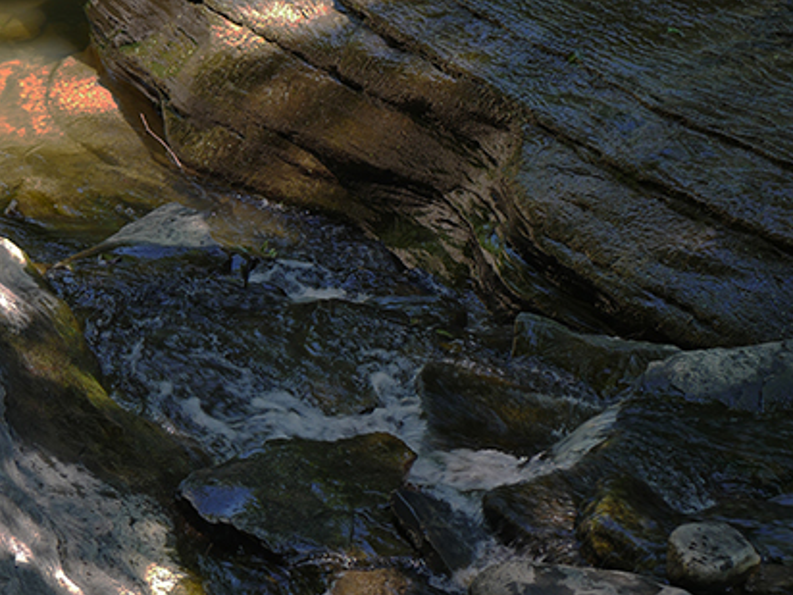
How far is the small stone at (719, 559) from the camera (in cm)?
232.6
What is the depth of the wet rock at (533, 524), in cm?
272.3
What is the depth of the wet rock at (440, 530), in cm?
284.8
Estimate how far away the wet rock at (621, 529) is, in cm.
255.7
